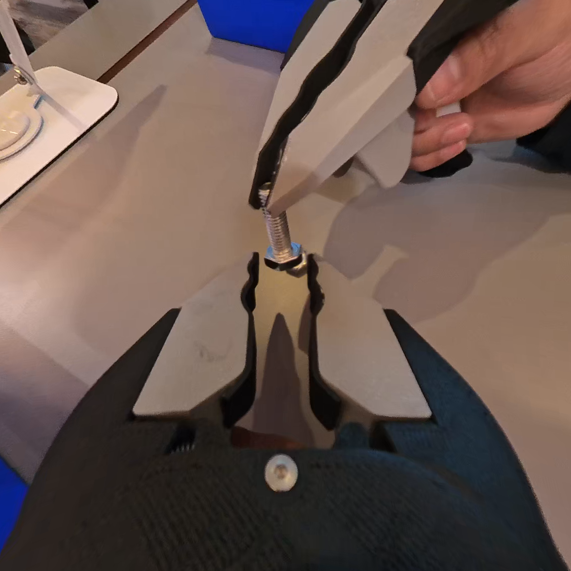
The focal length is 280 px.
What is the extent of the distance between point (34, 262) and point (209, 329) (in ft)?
0.80

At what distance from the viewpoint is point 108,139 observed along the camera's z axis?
28.6 centimetres

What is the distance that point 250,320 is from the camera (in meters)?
0.10

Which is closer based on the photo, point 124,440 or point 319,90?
point 124,440

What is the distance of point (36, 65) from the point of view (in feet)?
1.21

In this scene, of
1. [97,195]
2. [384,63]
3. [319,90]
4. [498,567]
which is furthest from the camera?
[97,195]

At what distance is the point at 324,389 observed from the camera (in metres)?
0.07

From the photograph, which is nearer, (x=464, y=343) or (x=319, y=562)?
(x=319, y=562)

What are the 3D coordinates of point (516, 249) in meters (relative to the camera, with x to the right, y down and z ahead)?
(0.154, -0.024, 0.184)

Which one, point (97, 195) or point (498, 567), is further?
point (97, 195)

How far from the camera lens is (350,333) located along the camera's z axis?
85mm

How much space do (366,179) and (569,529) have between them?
228mm

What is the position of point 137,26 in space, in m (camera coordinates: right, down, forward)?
(-0.204, -0.358, 0.374)

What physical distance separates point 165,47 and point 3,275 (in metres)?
0.32

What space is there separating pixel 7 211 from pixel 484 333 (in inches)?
16.19

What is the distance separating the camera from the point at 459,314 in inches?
6.80

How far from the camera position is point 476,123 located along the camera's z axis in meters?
0.16

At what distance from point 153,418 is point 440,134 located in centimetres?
17.8

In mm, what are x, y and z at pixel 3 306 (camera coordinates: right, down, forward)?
(-225, 17, 221)

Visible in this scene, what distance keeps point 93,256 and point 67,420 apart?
20.8 centimetres

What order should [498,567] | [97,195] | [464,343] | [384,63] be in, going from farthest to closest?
[97,195]
[464,343]
[384,63]
[498,567]

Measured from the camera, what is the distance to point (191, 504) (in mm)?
46

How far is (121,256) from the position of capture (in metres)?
0.23
